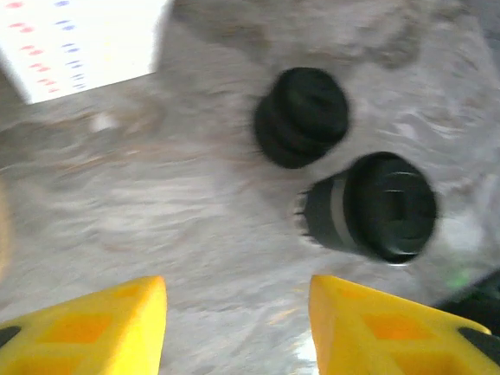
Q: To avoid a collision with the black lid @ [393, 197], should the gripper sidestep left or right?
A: left
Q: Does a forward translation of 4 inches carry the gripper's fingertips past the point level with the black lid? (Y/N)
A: N
